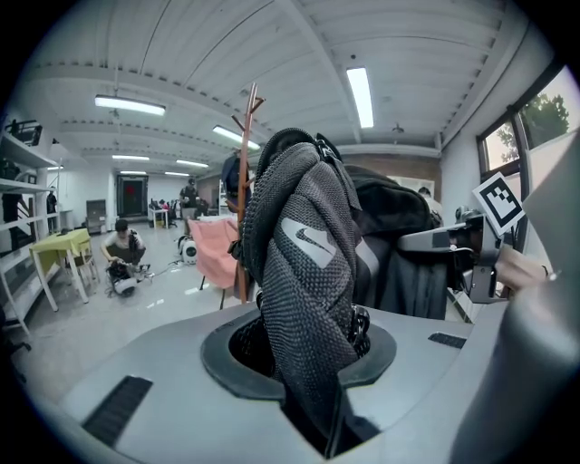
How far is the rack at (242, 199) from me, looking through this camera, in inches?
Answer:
Approximately 23.8 inches.
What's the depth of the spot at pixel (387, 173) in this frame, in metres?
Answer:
Roughly 2.669 metres from the viewpoint.
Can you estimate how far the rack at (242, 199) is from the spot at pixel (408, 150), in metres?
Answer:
Just about 3.396 metres.
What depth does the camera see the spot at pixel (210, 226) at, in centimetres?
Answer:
158.8 centimetres.
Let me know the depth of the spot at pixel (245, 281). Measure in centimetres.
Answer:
Somewhere near 69.8 centimetres.
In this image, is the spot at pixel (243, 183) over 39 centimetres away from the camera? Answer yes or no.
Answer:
yes
